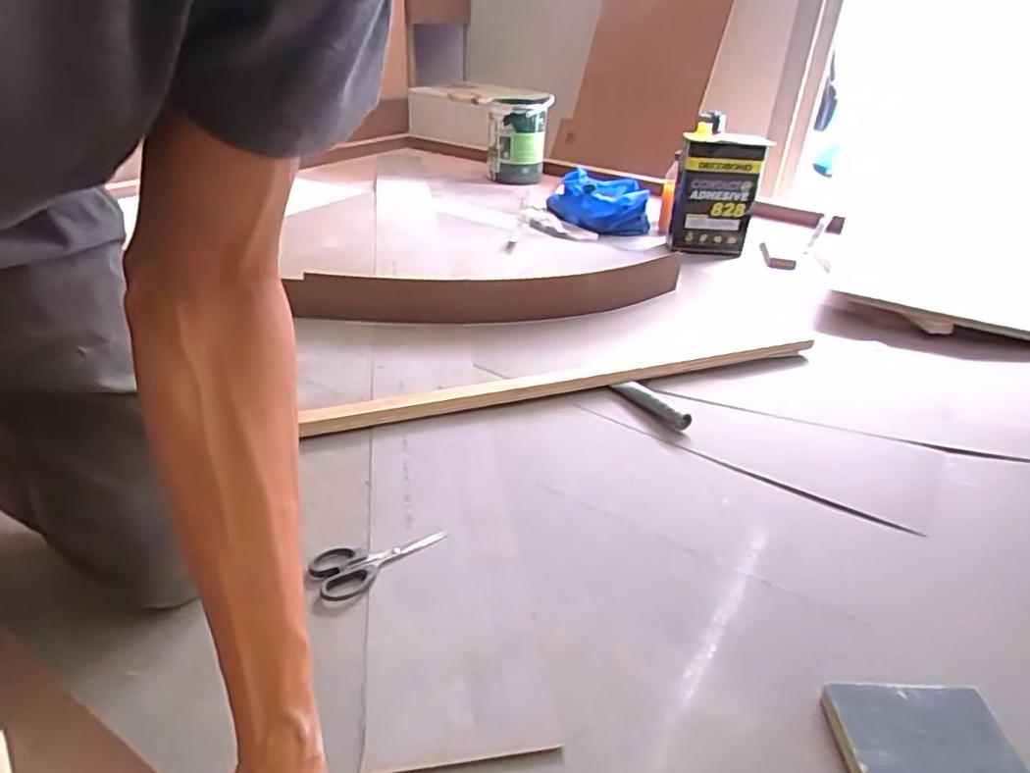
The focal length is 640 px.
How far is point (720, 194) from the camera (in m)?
1.399
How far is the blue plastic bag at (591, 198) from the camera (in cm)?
163.7
